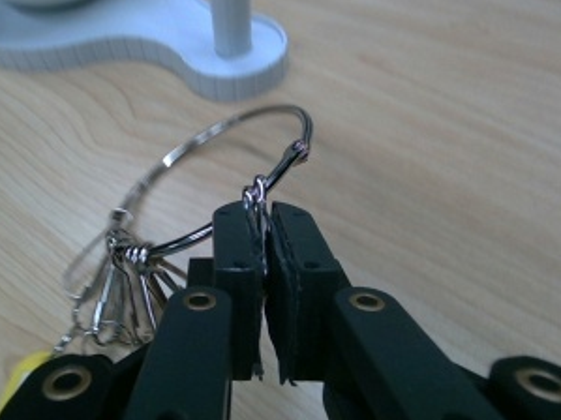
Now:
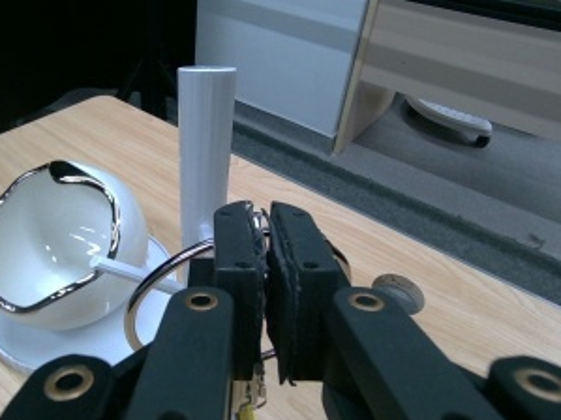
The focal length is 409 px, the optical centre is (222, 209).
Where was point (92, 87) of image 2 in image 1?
out of view
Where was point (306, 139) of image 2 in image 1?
out of view
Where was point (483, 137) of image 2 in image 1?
out of view
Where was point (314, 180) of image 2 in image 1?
hidden
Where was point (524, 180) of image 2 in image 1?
out of view
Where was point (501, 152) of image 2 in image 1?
out of view
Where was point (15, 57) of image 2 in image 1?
out of view
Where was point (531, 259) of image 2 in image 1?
out of view
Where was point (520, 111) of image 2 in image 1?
out of view
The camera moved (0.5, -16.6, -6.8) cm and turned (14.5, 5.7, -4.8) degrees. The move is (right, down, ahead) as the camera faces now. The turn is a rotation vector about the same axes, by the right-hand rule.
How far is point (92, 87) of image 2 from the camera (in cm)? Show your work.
Match in image 1: out of view, so can't triangulate
Depth by eye: about 149.4 cm
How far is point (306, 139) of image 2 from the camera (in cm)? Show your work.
Match in image 1: out of view, so can't triangulate
Depth by eye: about 173.8 cm
